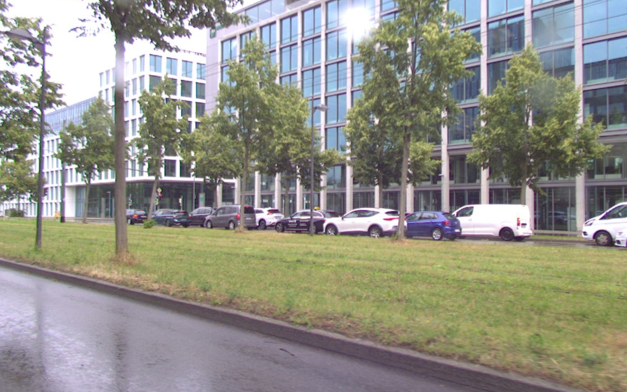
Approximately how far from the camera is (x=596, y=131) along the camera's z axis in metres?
25.8

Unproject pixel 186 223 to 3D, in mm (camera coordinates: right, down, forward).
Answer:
(-10221, 2104, 39709)

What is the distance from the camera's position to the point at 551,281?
873cm

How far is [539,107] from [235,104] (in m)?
16.8

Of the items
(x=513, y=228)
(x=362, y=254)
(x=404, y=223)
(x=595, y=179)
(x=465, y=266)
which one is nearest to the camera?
(x=465, y=266)

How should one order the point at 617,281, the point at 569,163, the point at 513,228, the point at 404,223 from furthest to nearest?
1. the point at 569,163
2. the point at 513,228
3. the point at 404,223
4. the point at 617,281

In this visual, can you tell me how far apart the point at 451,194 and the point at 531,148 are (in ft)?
56.0

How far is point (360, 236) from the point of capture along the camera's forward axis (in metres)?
22.8

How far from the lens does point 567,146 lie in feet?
81.5

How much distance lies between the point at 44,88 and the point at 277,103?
10.2 metres

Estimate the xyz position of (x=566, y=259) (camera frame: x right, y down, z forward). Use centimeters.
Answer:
(704, 172, 1324)

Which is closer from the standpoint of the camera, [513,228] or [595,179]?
[513,228]

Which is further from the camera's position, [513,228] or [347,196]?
[347,196]

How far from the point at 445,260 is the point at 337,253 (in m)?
3.75

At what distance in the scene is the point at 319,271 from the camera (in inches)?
416

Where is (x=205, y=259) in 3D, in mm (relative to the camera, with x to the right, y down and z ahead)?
(-2931, 1703, 13540)

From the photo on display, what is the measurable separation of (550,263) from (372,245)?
25.7 ft

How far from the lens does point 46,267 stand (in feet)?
36.1

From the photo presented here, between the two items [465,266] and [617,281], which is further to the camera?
[465,266]

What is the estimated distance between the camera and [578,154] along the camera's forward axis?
87.1 ft

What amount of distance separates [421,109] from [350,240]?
6762mm

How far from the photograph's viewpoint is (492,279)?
9.06 m

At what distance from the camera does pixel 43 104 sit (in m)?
14.4
